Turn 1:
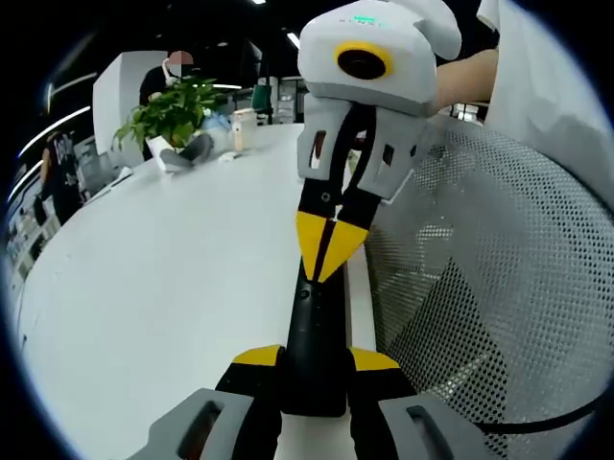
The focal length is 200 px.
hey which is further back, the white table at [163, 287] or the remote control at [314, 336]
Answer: The white table.
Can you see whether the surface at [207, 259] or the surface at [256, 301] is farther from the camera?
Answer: The surface at [207, 259].
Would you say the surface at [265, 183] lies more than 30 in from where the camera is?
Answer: No.
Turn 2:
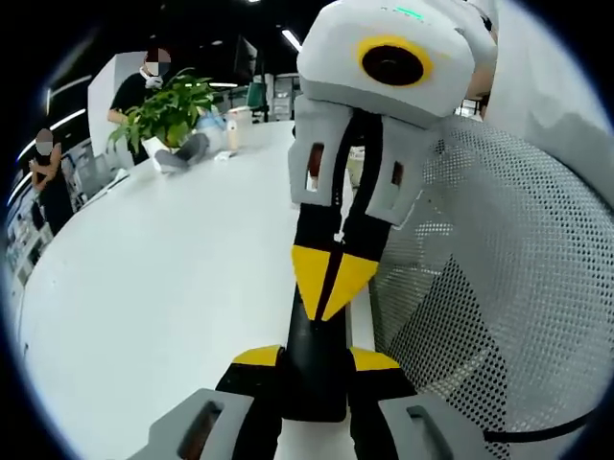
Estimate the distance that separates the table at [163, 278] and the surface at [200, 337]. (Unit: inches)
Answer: ~4 in.
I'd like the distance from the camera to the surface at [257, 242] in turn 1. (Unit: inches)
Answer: ~8 in.
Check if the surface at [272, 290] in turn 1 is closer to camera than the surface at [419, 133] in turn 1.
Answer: No.
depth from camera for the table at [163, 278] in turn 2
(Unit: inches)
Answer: ~7 in.
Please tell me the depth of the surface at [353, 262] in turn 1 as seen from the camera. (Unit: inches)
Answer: ~8 in.
